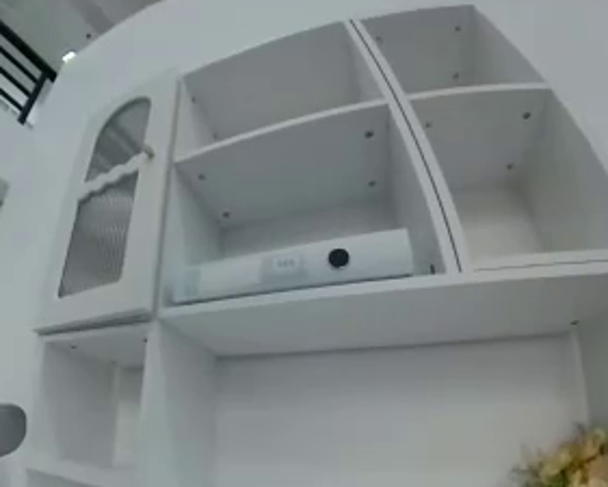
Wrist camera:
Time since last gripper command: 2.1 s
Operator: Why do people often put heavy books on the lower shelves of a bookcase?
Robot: Keeping the weight low makes the bookcase more stable and less likely to tip over.
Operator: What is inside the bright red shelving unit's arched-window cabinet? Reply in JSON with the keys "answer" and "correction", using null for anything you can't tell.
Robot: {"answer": null, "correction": "The shelving unit is white, not bright red."}
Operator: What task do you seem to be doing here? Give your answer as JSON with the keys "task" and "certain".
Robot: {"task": "possibly placing or fetching a binder-like item on a white shelf", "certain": false}
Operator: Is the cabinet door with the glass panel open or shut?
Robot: The cabinet door with the glass panel is shut.
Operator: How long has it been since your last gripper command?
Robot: 2.1 seconds
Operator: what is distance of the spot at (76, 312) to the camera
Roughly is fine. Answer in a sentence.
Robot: From the viewpoint of this photo, the spot at (76, 312) is 45 centimeters away.
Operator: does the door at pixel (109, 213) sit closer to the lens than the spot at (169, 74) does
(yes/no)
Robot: yes
